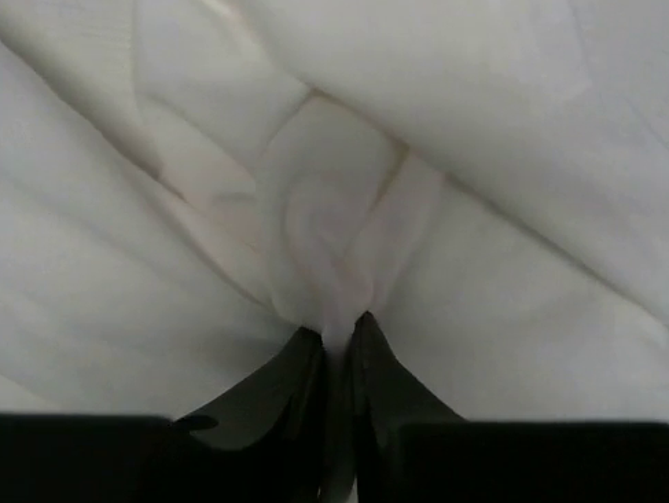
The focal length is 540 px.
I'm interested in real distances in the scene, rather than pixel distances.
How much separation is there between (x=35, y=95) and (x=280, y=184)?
7.5 cm

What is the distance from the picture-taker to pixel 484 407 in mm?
176

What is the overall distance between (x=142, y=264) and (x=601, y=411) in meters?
0.16

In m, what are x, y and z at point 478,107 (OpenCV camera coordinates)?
(0.043, -0.042, 0.158)

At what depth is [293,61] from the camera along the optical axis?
6.15 inches

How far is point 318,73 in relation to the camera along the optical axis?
0.16 m

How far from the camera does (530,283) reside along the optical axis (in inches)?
6.75

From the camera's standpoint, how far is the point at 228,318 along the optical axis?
16.5 centimetres

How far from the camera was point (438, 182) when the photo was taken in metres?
0.16

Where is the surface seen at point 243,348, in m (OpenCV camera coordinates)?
(-0.028, 0.030, 0.169)

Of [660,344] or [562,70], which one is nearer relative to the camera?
[562,70]

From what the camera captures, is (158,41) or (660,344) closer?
(158,41)

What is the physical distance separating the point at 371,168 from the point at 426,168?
0.056 feet

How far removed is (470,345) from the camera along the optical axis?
6.78 inches

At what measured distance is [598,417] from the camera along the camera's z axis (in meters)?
0.18

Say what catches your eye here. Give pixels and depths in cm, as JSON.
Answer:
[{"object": "white shirt", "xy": [326, 210], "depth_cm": 15.6}]

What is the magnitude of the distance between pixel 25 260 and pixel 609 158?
18.1cm
